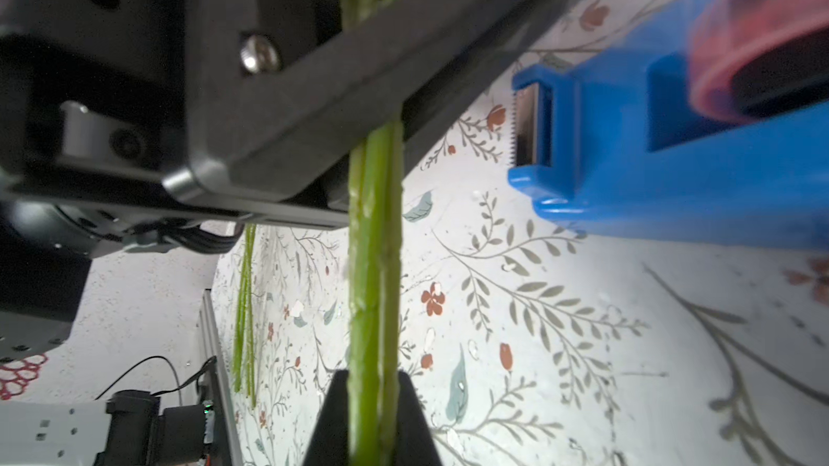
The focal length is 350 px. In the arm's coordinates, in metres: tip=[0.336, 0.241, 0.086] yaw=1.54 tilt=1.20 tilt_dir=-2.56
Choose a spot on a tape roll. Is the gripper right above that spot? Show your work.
Tape roll: pixel (787, 23)
Going straight down, the gripper lands at: (540, 384)
Offset right in the picture: about 0.091 m
Offset up in the picture: about 0.057 m
Picture right, in the arm's axes = (cos(yaw), sin(yaw)) = (cos(1.54), sin(1.54)) = (0.031, 1.000)
Picture up, in the arm's axes = (-sin(yaw), cos(yaw)) = (-1.000, 0.031)
Move = offset right * picture right + offset up * picture up = 0.091 * (0.031, 1.000) + 0.057 * (-1.000, 0.031) = (-0.054, 0.093) m
New position = tip + move = (0.336, 0.241) + (-0.054, 0.093) = (0.282, 0.334) m
Length of the move = sqrt((-0.054)^2 + 0.093^2) = 0.108 m
Lined up (within 0.02 m)? 0.108 >= 0.02, so no
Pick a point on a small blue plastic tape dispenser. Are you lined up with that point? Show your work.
Small blue plastic tape dispenser: pixel (689, 147)
Going straight down, the gripper lands at: (540, 384)
Offset right in the picture: about 0.071 m
Offset up in the picture: about 0.050 m
Picture right, in the arm's axes = (cos(yaw), sin(yaw)) = (cos(1.54), sin(1.54)) = (0.031, 1.000)
Picture up, in the arm's axes = (-sin(yaw), cos(yaw)) = (-1.000, 0.031)
Move = offset right * picture right + offset up * picture up = 0.071 * (0.031, 1.000) + 0.050 * (-1.000, 0.031) = (-0.048, 0.073) m
New position = tip + move = (0.336, 0.241) + (-0.048, 0.073) = (0.288, 0.314) m
Length of the move = sqrt((-0.048)^2 + 0.073^2) = 0.087 m
Lined up (within 0.02 m)? 0.087 >= 0.02, so no
